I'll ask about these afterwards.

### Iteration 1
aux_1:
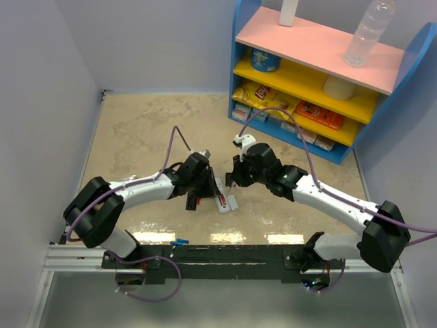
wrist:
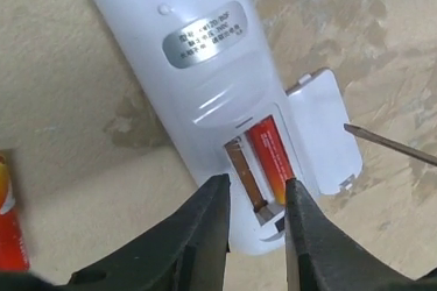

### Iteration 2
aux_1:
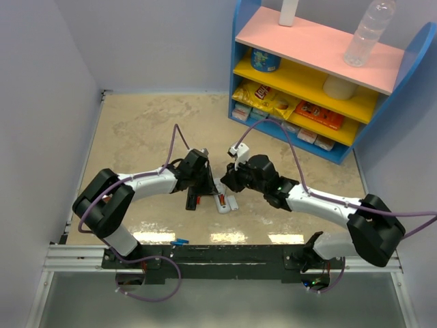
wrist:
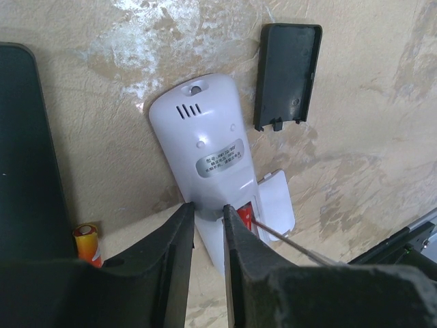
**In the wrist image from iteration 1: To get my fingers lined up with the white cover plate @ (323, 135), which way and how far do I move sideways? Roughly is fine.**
3 centimeters right or so.

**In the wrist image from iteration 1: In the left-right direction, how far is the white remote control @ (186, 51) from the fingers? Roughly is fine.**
For the white remote control @ (186, 51): 2 centimeters left.

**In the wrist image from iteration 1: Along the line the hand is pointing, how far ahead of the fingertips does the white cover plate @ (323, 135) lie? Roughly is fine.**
5 centimeters in the pointing direction.

